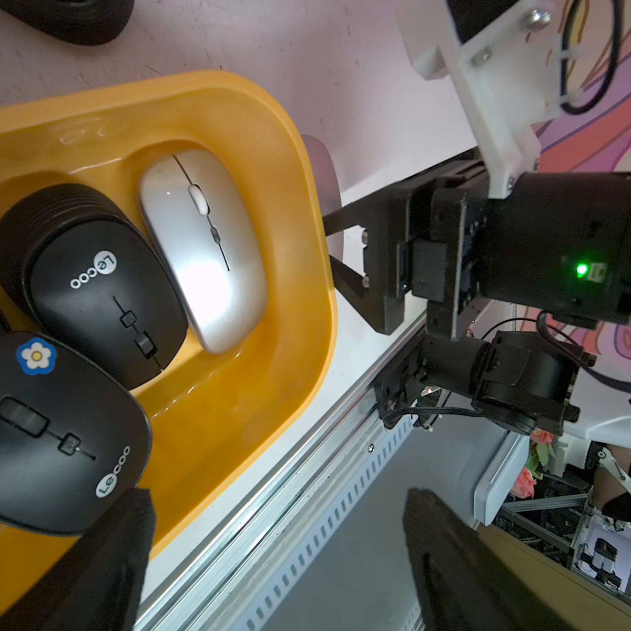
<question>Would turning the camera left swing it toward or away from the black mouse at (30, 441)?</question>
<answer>toward</answer>
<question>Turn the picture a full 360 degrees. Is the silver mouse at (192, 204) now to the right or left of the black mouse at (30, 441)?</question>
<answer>right</answer>
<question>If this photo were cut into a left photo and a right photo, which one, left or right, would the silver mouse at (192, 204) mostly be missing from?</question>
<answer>right</answer>
